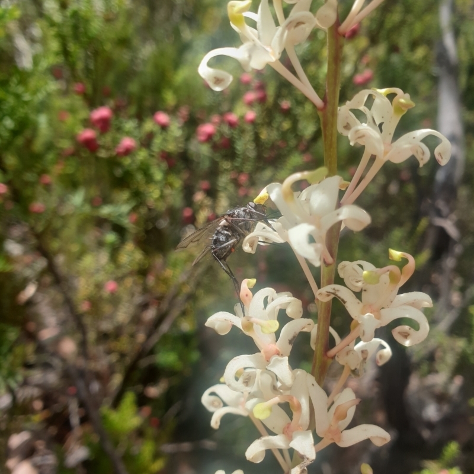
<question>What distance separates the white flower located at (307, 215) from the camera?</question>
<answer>8.9cm.</answer>
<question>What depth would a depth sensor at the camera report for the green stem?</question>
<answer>9.1cm.</answer>
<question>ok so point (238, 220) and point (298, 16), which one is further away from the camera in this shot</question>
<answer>Point (238, 220).</answer>
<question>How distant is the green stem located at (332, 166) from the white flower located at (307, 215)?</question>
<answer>1.0cm.</answer>
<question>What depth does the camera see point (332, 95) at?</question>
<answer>8.9cm.</answer>
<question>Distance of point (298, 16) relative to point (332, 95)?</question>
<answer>1.3cm.</answer>
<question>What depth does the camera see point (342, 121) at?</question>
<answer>9.7cm.</answer>
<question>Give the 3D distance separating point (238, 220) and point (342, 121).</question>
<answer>4.5cm.</answer>
